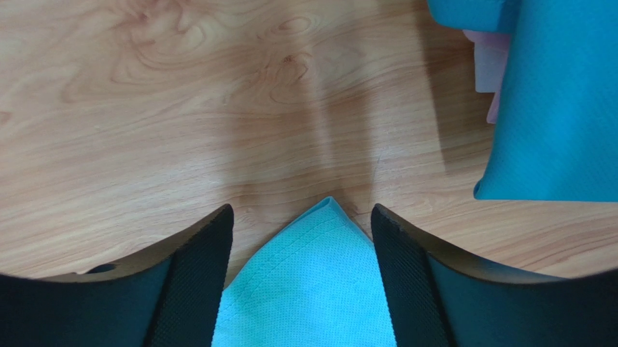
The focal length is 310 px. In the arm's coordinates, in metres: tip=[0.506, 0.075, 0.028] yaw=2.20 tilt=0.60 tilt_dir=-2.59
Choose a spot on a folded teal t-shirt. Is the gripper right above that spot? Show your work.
Folded teal t-shirt: at (551, 109)
Where the gripper would land: (302, 201)
Offset right in the image ≈ 0.074 m
Offset up in the image ≈ 0.050 m
Image right, in the arm's axes = (cos(yaw), sin(yaw)) = (cos(2.20), sin(2.20)) = (-0.589, 0.808)
Image up, in the arm's axes = (-sin(yaw), cos(yaw)) = (-0.808, -0.589)
Move = offset right × image right + offset up × image up = 0.074 × (-0.589, 0.808) + 0.050 × (-0.808, -0.589) = (-0.084, 0.030) m
New position = tip + move = (0.506, 0.075) + (-0.084, 0.030) = (0.422, 0.105) m
Length of the move = √((-0.084)² + 0.030²) = 0.089 m
Lined up (within 0.02 m)? 0.089 ≥ 0.02, so no
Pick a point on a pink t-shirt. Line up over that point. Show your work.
Pink t-shirt: at (493, 68)
Where the gripper would land: (302, 201)
Offset right in the image ≈ 0.080 m
Offset up in the image ≈ 0.063 m
Image right, in the arm's axes = (cos(yaw), sin(yaw)) = (cos(2.20), sin(2.20)) = (-0.589, 0.808)
Image up, in the arm's axes = (-sin(yaw), cos(yaw)) = (-0.808, -0.589)
Move = offset right × image right + offset up × image up = 0.080 × (-0.589, 0.808) + 0.063 × (-0.808, -0.589) = (-0.098, 0.028) m
New position = tip + move = (0.506, 0.075) + (-0.098, 0.028) = (0.408, 0.103) m
Length of the move = √((-0.098)² + 0.028²) = 0.102 m
Lined up to begin with (within 0.02 m)? 0.102 ≥ 0.02, so no
